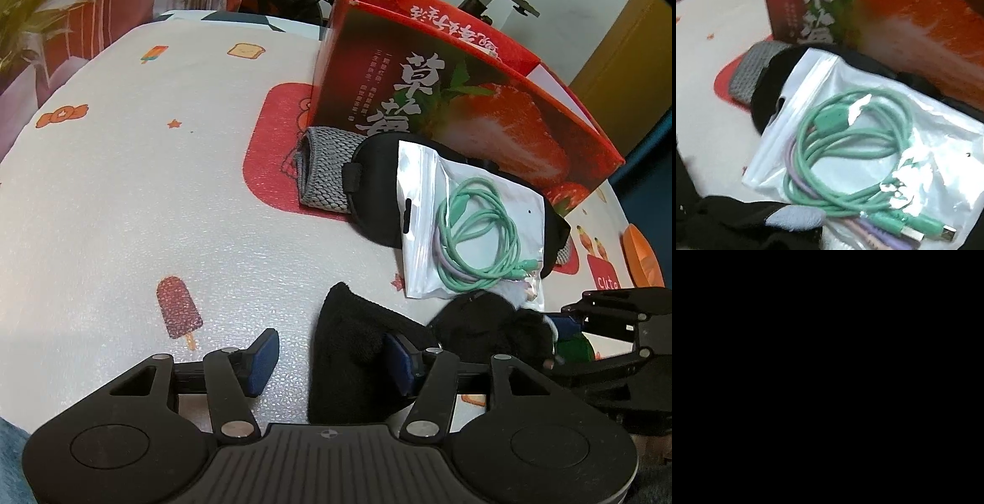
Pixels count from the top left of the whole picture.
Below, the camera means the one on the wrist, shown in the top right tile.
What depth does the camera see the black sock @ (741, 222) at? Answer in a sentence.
From where the picture was taken, the black sock @ (741, 222) is about 0.146 m away.
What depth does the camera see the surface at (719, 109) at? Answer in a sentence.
From where the picture was taken, the surface at (719, 109) is about 0.257 m away.
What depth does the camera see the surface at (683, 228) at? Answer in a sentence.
From where the picture was taken, the surface at (683, 228) is about 0.157 m away.
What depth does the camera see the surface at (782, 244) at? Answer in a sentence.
From where the picture was taken, the surface at (782, 244) is about 0.135 m away.
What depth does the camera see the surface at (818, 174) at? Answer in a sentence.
From where the picture was taken, the surface at (818, 174) is about 0.190 m away.
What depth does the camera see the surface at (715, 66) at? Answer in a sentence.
From where the picture was taken, the surface at (715, 66) is about 0.304 m away.
